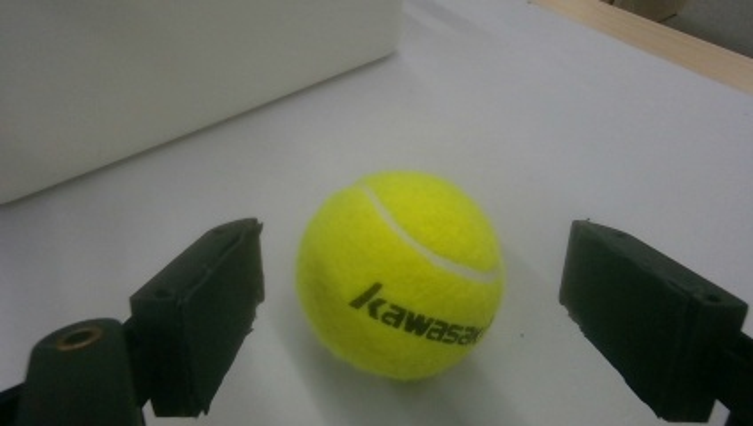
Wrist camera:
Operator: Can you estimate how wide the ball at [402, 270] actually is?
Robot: Around 6 cm, I'd say.
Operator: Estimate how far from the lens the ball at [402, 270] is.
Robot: 10 cm from the camera.
